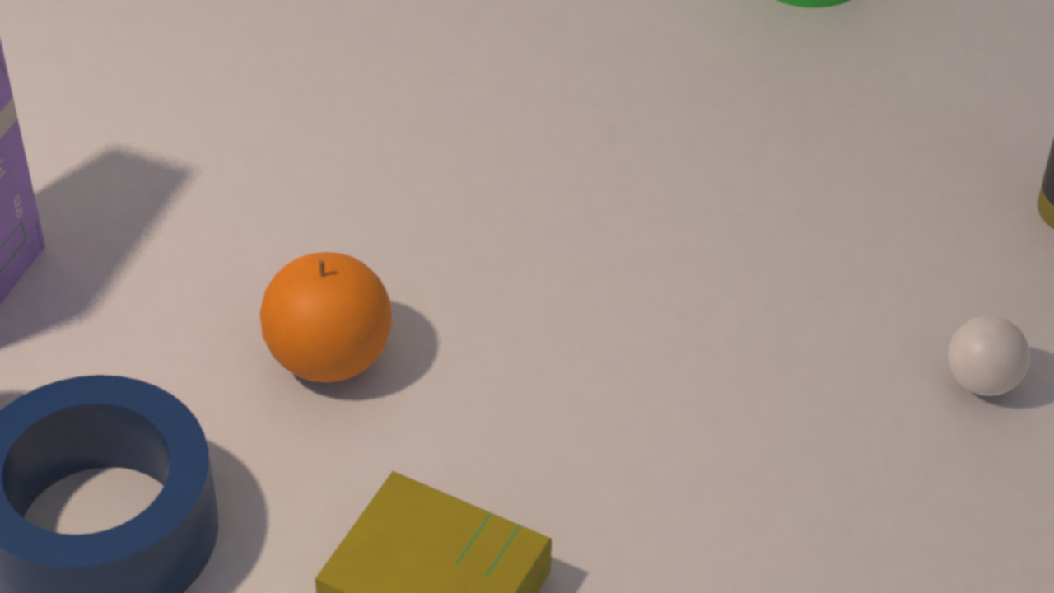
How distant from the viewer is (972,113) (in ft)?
4.076

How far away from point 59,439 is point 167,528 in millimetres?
92

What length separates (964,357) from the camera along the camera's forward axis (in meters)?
1.078

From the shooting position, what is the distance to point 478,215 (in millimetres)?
1183

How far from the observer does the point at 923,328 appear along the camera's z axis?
1.130m

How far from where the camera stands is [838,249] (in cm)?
116.8

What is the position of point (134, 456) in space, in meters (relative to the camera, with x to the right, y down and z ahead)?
(-0.188, 0.077, 1.053)

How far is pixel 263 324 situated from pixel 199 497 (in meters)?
0.117

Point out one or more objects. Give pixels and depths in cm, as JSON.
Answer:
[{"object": "ball", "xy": [989, 355], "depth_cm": 107.2}]

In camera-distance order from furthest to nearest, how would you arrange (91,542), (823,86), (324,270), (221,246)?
(823,86) → (221,246) → (324,270) → (91,542)

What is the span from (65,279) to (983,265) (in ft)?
1.584

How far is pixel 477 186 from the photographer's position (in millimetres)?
1198

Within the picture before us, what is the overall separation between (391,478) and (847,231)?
0.305m

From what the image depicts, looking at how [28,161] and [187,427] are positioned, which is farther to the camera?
[28,161]

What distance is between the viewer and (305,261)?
1.078m

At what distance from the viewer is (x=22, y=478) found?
1.031 metres

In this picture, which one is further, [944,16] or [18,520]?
[944,16]

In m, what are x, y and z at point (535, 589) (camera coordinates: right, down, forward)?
(0.004, 0.135, 1.009)
